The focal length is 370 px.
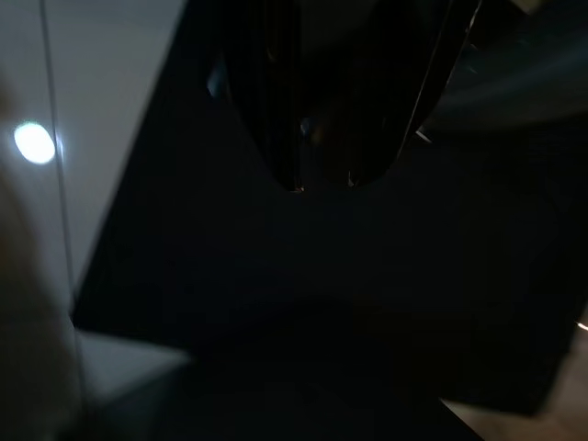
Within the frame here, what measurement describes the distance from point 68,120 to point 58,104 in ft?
0.086

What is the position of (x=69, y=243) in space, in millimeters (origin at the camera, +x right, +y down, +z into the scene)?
(-372, 25, 599)

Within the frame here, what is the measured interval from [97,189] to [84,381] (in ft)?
1.152

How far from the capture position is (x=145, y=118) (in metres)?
0.589

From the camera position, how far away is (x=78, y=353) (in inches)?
25.33

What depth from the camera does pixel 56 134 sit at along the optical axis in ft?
1.844

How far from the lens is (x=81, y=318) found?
0.630 m

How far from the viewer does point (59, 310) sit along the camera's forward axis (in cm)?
61.7

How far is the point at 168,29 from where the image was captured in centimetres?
56.9

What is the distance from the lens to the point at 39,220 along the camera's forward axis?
22.80 inches

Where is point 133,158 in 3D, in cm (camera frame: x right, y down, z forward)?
(-26.6, -11.4, 60.0)

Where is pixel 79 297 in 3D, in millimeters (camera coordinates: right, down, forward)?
(-369, 118, 622)

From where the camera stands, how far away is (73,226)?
596mm

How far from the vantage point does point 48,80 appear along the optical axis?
0.543 m
